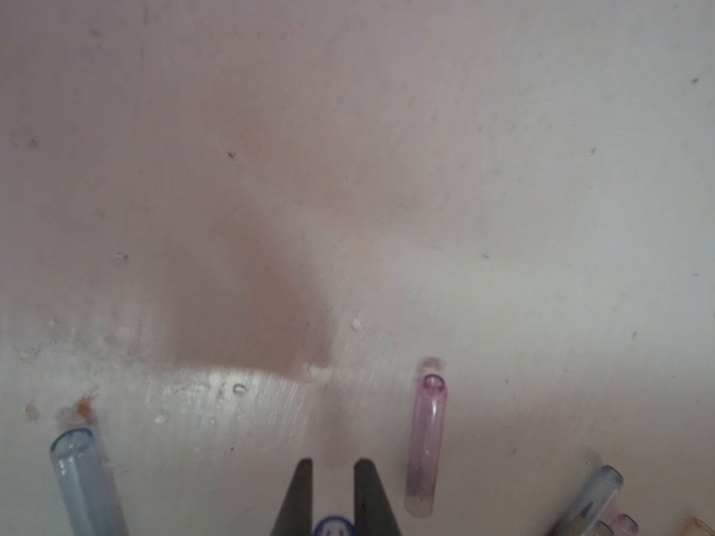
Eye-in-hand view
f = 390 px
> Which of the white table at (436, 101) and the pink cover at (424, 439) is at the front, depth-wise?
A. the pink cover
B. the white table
B. the white table
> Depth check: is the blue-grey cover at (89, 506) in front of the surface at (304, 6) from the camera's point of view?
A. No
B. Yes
A. No
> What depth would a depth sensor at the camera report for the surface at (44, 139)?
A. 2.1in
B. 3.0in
B. 3.0in
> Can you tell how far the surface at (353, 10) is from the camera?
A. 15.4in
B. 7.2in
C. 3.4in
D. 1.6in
C. 3.4in
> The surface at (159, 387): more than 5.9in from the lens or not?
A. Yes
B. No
B. No
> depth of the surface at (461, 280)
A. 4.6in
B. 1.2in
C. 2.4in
A. 4.6in
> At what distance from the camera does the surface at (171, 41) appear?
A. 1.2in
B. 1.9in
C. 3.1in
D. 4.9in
C. 3.1in
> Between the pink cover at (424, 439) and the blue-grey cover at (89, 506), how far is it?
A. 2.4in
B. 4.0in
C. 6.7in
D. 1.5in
B. 4.0in
